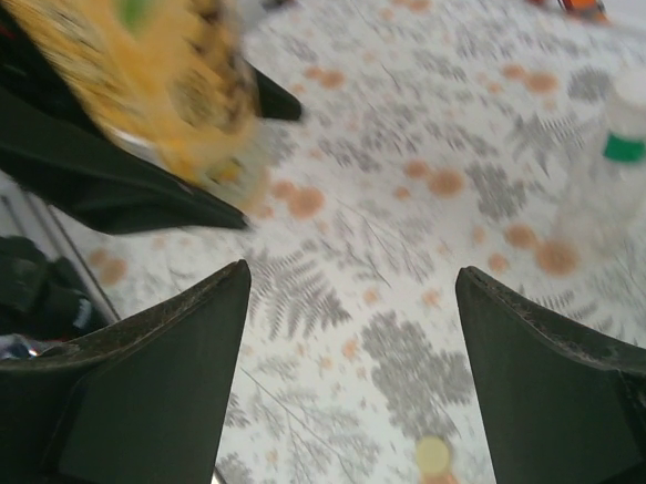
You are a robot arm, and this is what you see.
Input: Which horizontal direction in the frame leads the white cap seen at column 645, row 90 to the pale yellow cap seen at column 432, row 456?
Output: Left
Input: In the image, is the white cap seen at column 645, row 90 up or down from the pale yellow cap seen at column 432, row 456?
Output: Up
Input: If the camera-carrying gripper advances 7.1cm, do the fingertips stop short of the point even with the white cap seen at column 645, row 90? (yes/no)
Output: Yes
